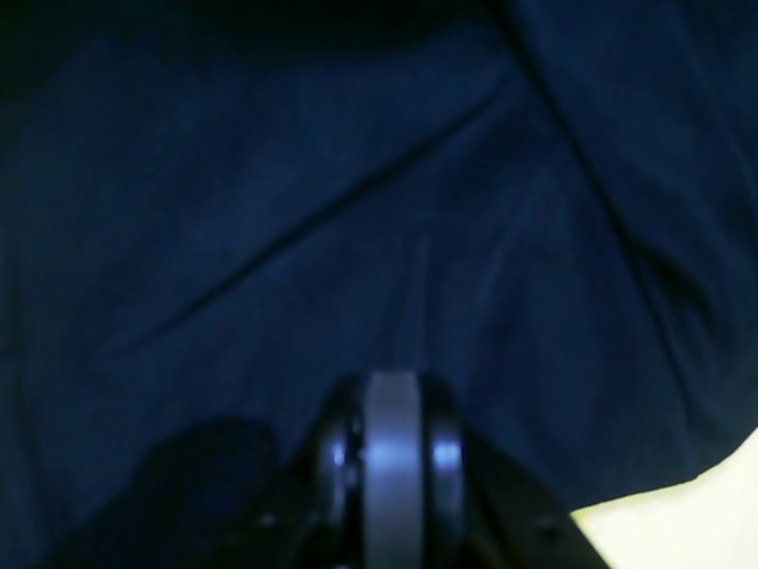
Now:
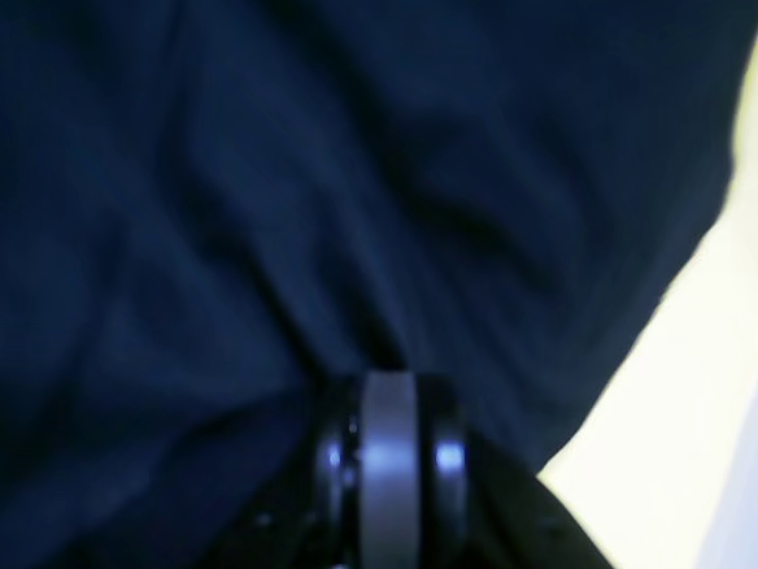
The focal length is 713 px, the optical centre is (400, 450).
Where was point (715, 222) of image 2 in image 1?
out of view
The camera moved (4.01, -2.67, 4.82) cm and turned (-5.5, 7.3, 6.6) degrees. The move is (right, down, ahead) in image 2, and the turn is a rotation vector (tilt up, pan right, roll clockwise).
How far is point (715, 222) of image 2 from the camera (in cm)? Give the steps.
Match in image 1: out of view, so can't triangulate
Depth: about 30.8 cm
